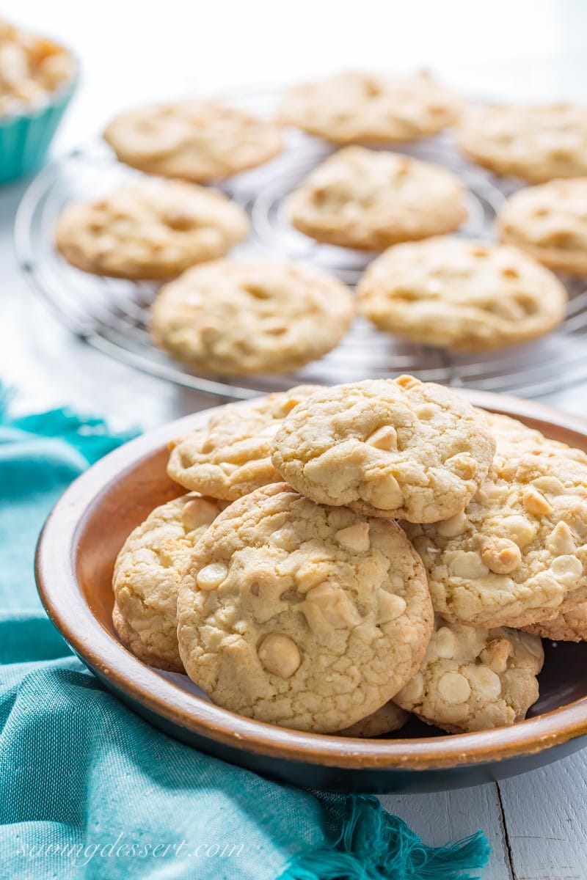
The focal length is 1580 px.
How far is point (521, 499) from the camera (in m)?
0.451
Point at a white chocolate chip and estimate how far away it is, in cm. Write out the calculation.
Pixel: (329, 609)
Endpoints: (305, 598), (359, 623)
Apparent size = √((359 − 305)² + (623 − 598)²) = 60 px
Physical size ≈ 1.6 cm
Depth = focal length × physical size / apparent size = 1580 × 1.6 / 60 = 42.1 cm
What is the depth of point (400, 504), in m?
0.429
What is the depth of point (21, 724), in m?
0.466
